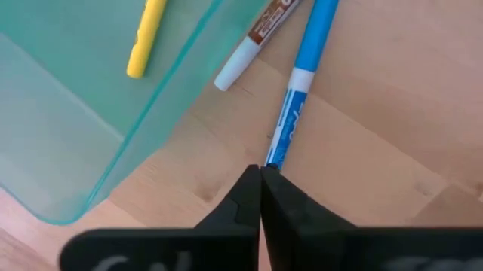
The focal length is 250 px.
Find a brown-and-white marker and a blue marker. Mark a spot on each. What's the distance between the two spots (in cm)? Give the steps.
Brown-and-white marker: at (253, 41), depth ≈ 12.5 cm
Blue marker: at (303, 83), depth ≈ 12.3 cm
Offset across the image ≈ 3.3 cm
Depth offset = 12.5 - 12.3 = 0.2 cm
Total distance = sqrt(offset across the image^2 + depth offset^2) = sqrt(3.3^2 + 0.2^2) = 3.3 cm
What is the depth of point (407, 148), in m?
0.123
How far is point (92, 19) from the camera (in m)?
0.149
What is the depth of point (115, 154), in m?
0.167
